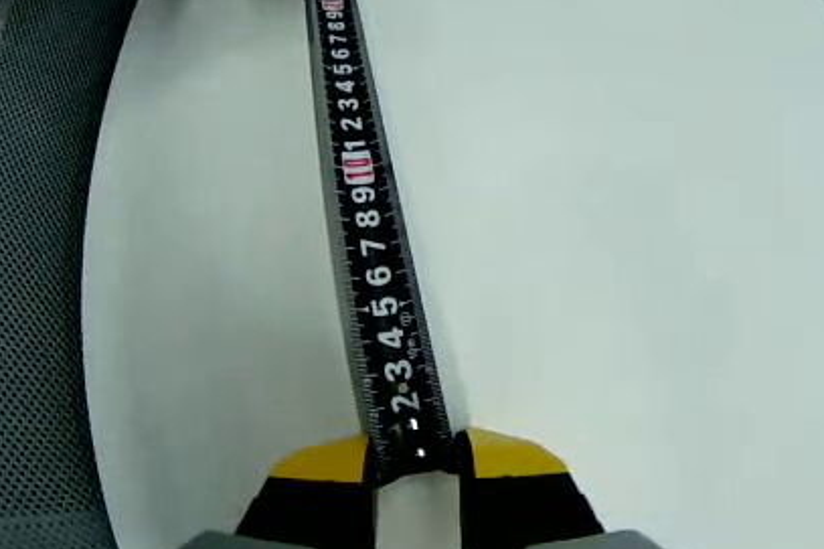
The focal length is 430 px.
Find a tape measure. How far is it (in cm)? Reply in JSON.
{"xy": [385, 329], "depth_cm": 12.7}
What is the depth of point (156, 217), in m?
0.16
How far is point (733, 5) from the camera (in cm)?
20.2
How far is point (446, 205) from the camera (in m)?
0.15
